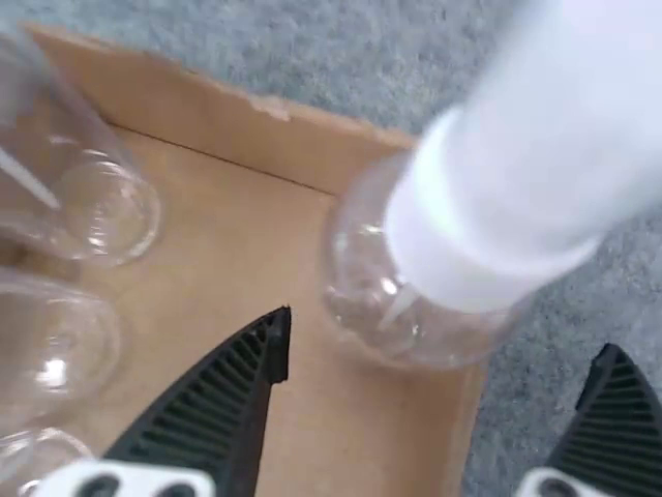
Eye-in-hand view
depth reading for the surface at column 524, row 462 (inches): 6.5
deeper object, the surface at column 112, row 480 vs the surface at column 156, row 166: surface at column 156, row 166
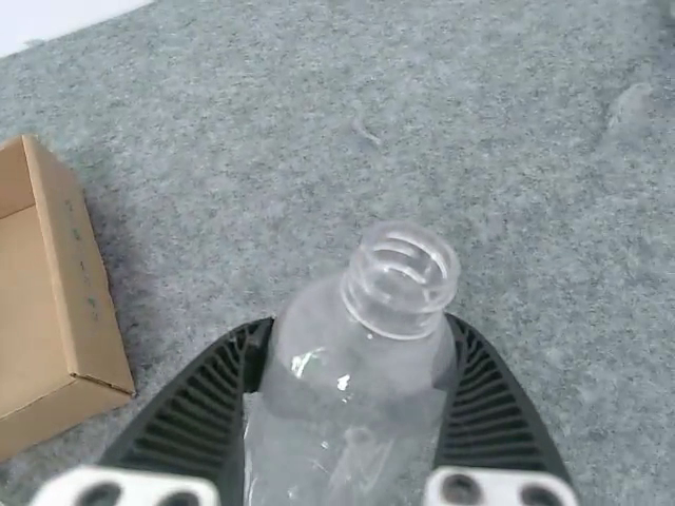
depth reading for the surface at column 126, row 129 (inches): 13.9
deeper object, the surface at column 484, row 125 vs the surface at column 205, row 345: surface at column 484, row 125
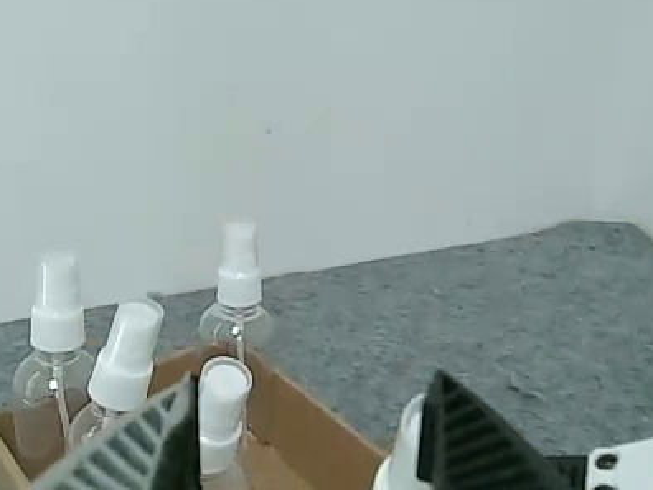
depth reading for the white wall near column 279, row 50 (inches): 24.1
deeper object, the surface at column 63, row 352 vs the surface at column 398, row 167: surface at column 398, row 167
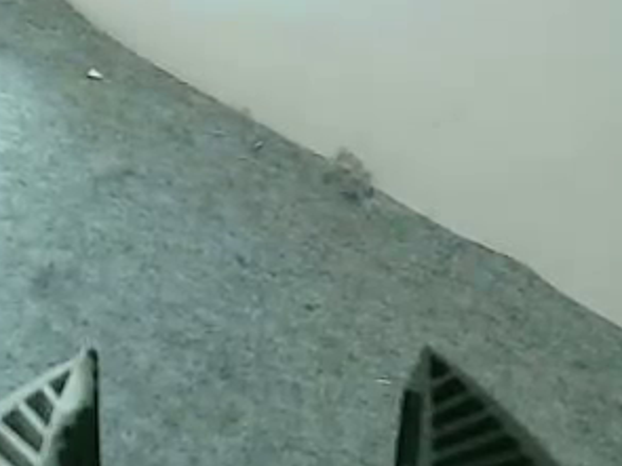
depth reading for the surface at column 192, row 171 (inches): 18.8
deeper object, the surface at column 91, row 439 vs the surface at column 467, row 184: surface at column 467, row 184
